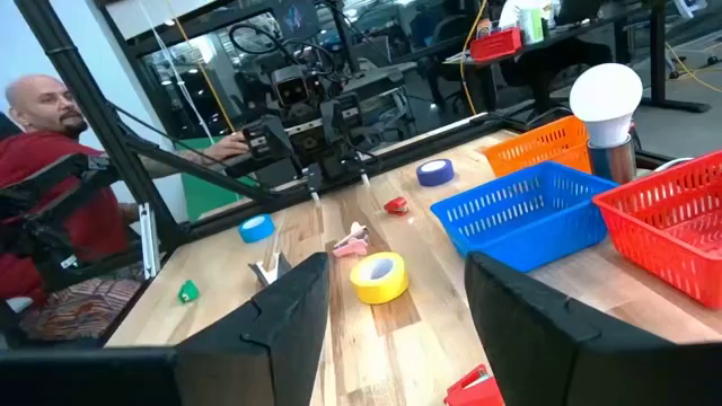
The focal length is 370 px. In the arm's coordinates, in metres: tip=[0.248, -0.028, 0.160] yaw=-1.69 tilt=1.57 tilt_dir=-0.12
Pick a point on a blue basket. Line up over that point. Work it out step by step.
Blue basket: pixel (530, 197)
Where the gripper would land: below the picture
Gap right in the picture ≈ 0.143 m
Gap up in the picture ≈ 0.310 m
Picture right, in the arm's axes = (cos(yaw), sin(yaw)) = (cos(-1.69), sin(-1.69)) = (-0.119, -0.993)
Picture up, in the arm's axes = (-sin(yaw), cos(yaw)) = (0.993, -0.119)
Move = gap right × picture right + gap up × picture up = 0.143 × (-0.119, -0.993) + 0.310 × (0.993, -0.119) = (0.291, -0.179) m
Target = tip + move = (0.248, -0.028) + (0.291, -0.179) = (0.539, -0.207) m
Length of the move = √(0.291² + (-0.179)²) = 0.342 m
Lined up before moving (within 0.02 m)? 0.342 ≥ 0.02, so no
